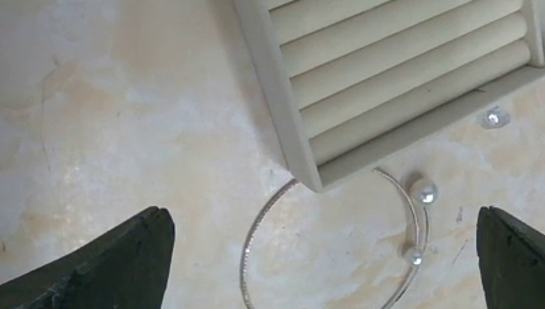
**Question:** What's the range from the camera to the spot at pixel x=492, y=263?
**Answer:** roughly 13.0 centimeters

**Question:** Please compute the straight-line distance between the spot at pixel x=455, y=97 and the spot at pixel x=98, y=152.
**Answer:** roughly 17.2 centimeters

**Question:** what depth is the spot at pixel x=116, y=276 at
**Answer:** roughly 11.2 centimeters

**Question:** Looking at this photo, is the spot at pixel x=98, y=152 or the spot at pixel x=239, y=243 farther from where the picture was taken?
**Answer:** the spot at pixel x=239, y=243

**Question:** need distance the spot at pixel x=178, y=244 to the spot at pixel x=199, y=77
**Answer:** roughly 7.9 centimeters

